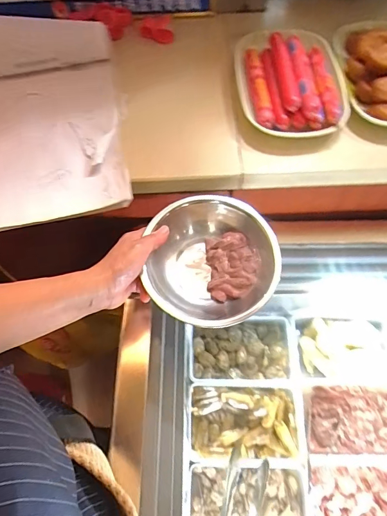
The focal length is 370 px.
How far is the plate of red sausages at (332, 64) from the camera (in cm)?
54.5
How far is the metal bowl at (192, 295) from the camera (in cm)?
46.6
